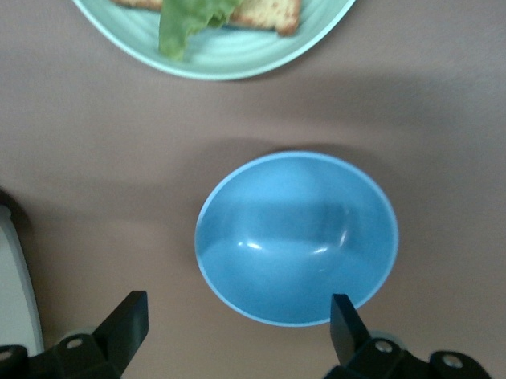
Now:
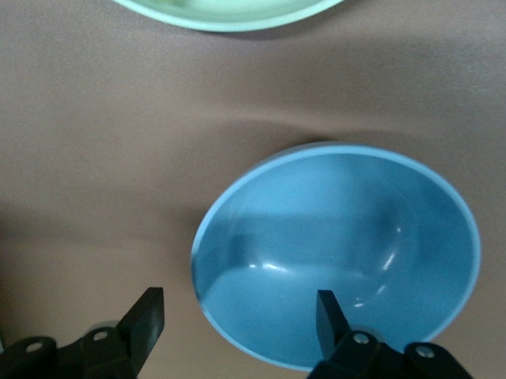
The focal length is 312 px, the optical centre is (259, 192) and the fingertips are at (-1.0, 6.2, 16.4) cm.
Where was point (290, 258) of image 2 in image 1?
[267, 236]
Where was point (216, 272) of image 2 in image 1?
[210, 244]
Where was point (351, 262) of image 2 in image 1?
[313, 239]
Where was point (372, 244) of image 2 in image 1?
[328, 225]
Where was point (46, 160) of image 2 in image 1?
[84, 170]
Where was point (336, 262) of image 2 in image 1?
[301, 239]
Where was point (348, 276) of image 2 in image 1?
[311, 249]
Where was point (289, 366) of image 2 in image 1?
[264, 319]
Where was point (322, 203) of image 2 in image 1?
[290, 194]
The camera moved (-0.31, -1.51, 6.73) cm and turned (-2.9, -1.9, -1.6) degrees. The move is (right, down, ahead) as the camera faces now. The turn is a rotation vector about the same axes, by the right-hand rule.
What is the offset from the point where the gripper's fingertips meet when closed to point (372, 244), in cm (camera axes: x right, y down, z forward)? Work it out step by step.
Same point in image 1: (328, 225)
Lens distortion: small
Without the rotation = (328, 225) rotated by (2.9, 1.9, 1.6) degrees = (338, 211)
Parallax in x = 338 - 372 = -34 px
Pixels from centre = 338 - 259 = 79 px
Depth = (focal length * move right - pixels from centre * move ahead) / parallax = (312 * (-0.31) - 79 * 6.73) / (-34) = (-96.72 - 531.67) / (-34) = -628.39 / (-34) = 18.5 cm
Right of the camera = (x - centre x) * depth / focal length = (372 - 259) * 18.5 / 312 = 6.7 cm
Down from the camera = (y - centre y) * depth / focal length = (244 - 192) * 18.5 / 312 = 3.1 cm
From the fingertips = (right, down, depth) - fingertips = (6.7, 3.1, 18.5) - (-1.0, 6.2, 16.4) = (7.7, -3.1, 2.1) cm
Between the fingers? no
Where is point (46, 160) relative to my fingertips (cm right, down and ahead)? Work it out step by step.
Same point in image 1: (84, 170)
Lens distortion: small
Without the rotation = (84, 170) rotated by (2.9, 1.9, 1.6) degrees = (97, 150)
Parallax in x = 97 - 46 = 51 px
Pixels from centre = 97 - 259 = -162 px
Depth = (focal length * move right - pixels from centre * move ahead) / parallax = (312 * (-0.31) - (-162) * 6.73) / 51 = (-96.72 - (-1090.26)) / 51 = 993.54 / 51 = 19.5 cm
Right of the camera ≈ -13.5 cm
Down from the camera ≈ -2.0 cm
From the fingertips = (right, down, depth) - fingertips = (-13.5, -2.0, 19.5) - (-1.0, 6.2, 16.4) = (-12.5, -8.2, 3.1) cm
Between the fingers? no
